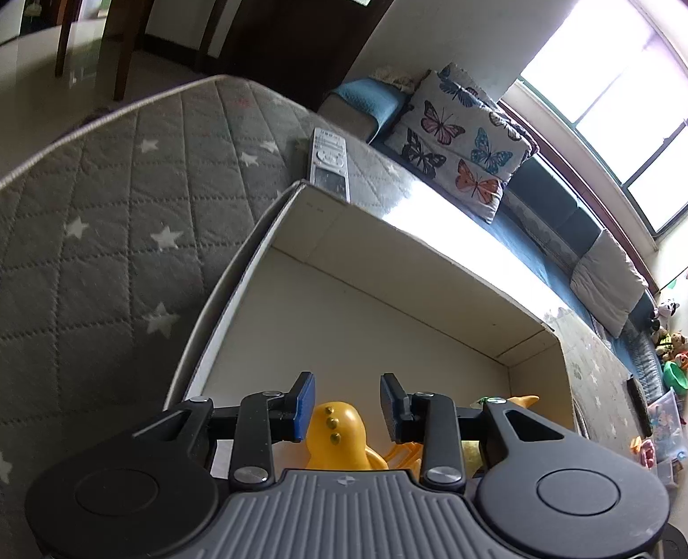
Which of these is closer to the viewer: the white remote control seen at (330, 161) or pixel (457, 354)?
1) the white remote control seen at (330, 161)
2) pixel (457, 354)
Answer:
2
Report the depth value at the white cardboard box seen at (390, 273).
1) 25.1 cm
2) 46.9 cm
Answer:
1
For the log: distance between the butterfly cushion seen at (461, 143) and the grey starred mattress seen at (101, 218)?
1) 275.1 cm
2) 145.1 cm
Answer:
2
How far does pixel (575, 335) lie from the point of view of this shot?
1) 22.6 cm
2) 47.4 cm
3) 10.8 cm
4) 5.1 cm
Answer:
2
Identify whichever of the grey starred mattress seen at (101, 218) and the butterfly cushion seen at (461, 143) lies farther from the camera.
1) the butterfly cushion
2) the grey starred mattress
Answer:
1
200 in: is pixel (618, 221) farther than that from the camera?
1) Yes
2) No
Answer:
2
